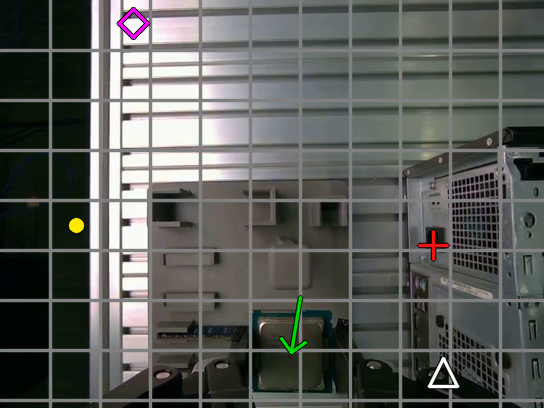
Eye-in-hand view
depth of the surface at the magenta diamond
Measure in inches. 15.3 in
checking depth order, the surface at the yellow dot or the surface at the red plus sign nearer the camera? the surface at the red plus sign
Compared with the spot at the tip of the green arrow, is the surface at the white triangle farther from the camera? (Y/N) N
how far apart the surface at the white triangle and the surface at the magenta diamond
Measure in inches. 17.5 in
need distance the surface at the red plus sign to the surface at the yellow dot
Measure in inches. 49.9 in
